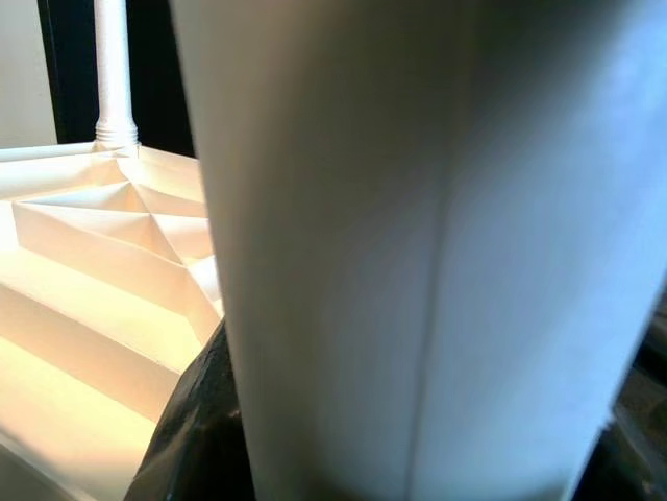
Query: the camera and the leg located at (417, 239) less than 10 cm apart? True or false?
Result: true
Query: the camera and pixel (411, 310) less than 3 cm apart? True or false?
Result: false
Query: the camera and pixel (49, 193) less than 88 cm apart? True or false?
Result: true
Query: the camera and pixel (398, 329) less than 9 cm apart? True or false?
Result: true
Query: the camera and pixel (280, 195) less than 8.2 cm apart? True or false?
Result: true
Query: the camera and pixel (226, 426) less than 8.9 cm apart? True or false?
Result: true
